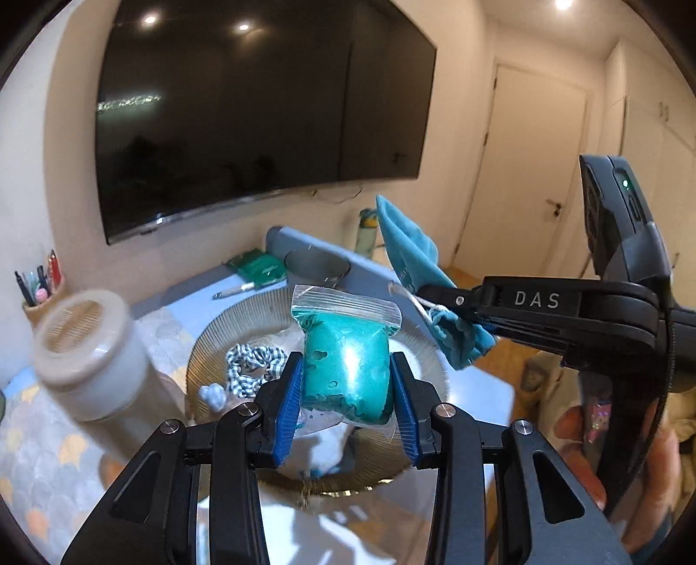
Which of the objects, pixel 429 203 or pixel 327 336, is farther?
pixel 429 203

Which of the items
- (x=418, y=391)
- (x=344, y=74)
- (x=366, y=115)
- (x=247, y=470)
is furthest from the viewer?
(x=366, y=115)

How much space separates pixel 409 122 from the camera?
69.3cm

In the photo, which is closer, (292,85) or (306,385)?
(306,385)

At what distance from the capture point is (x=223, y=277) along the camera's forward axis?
48.0cm

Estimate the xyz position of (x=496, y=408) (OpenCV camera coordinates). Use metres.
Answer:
(0.210, 0.164, 0.303)

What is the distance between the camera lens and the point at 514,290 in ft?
0.365

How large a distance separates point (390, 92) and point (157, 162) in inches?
23.45

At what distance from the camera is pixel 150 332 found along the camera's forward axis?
0.319 metres

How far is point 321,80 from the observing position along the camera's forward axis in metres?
0.385

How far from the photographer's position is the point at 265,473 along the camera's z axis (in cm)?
16.4

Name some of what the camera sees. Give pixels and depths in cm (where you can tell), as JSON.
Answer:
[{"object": "round ribbed basket", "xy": [208, 347], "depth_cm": 26.1}, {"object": "pen cup", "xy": [41, 291]}, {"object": "blue pouch", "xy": [409, 257], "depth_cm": 15.5}, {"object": "grey-blue tray", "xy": [312, 251], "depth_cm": 48.0}, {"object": "tan lid", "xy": [82, 347]}, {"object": "wall-mounted television", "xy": [260, 117], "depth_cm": 33.7}]

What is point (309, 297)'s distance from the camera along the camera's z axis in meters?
0.139

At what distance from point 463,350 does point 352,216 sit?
756mm

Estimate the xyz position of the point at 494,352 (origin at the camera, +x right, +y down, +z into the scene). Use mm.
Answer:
(990, 413, 1540)

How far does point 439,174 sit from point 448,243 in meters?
0.847

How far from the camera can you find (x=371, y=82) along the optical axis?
19.13 inches

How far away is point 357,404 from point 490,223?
2.393m
